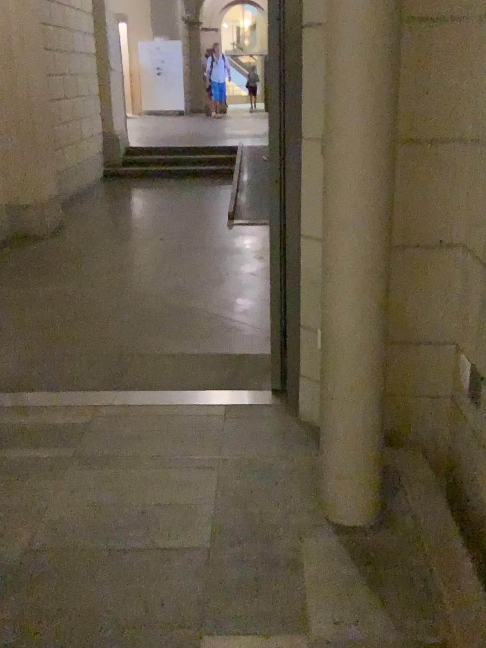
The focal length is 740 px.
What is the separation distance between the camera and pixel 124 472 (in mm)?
2888

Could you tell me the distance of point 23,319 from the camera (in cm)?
459

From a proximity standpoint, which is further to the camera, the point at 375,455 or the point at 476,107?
the point at 375,455

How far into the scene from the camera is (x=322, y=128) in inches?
106

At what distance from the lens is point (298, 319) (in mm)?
3191

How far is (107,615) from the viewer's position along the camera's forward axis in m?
2.14

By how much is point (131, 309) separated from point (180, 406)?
1454 millimetres

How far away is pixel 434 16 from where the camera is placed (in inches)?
100

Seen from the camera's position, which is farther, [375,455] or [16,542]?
[375,455]

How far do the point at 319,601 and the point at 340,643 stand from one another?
0.17m

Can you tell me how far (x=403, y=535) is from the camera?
7.91ft

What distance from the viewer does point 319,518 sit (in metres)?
2.58

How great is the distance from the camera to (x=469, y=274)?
8.66 ft

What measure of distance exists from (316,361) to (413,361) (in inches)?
15.6

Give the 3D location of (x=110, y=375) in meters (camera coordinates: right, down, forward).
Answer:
(-0.68, 0.26, 3.80)

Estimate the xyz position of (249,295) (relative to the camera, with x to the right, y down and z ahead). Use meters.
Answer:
(0.05, -0.19, 4.94)

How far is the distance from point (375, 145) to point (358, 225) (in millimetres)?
240

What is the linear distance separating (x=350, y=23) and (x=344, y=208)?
1.71 feet

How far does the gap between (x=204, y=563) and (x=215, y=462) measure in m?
0.63

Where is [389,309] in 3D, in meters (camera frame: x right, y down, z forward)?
(0.59, -0.06, 2.98)
